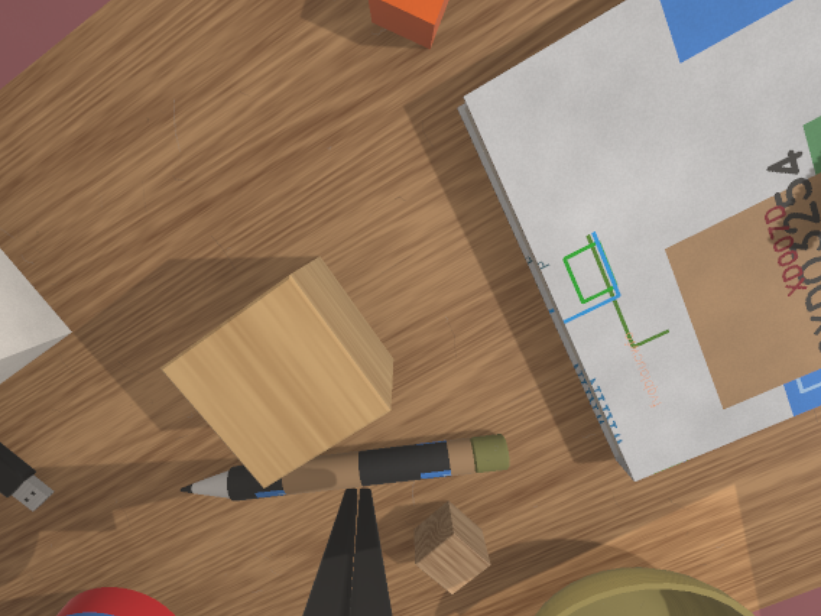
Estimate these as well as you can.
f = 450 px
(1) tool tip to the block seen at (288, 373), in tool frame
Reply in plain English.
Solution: Move 0.019 meters to the left, 0.059 meters up and 0.021 meters back.
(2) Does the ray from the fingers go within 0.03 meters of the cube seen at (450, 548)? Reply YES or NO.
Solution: NO
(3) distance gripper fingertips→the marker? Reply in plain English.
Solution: Approximately 0.014 meters.
